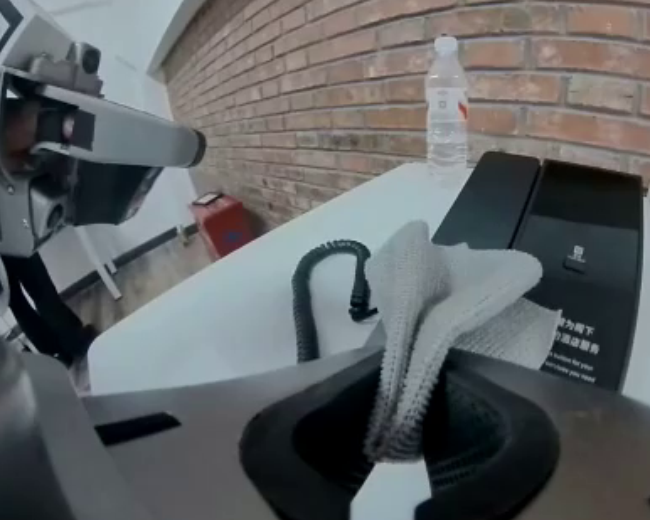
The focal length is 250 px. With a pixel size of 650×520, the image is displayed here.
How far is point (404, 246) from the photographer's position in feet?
0.40

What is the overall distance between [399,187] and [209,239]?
105.4cm

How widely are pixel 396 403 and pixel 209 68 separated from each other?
4.912ft

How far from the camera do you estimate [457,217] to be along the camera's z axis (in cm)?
14.5

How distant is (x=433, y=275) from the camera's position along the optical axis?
0.11 m

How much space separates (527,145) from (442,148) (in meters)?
0.17

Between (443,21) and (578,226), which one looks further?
(443,21)

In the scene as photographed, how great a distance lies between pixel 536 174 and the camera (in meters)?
0.12

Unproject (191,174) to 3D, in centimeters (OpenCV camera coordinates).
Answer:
(-118.4, -69.0, 214.1)

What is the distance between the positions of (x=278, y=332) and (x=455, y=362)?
0.15 metres

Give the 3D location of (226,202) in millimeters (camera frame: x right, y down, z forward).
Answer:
(-473, -257, 1219)

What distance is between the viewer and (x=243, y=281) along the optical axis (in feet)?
0.89

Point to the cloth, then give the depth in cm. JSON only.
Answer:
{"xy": [428, 297], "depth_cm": 10.2}

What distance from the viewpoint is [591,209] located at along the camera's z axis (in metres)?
0.09

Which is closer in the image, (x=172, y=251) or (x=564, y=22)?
(x=564, y=22)

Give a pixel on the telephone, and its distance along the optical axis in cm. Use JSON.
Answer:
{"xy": [558, 246], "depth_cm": 9.7}

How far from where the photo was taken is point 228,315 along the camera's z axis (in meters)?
0.23

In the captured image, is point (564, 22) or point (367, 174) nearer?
point (564, 22)

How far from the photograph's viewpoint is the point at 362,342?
6.84 inches
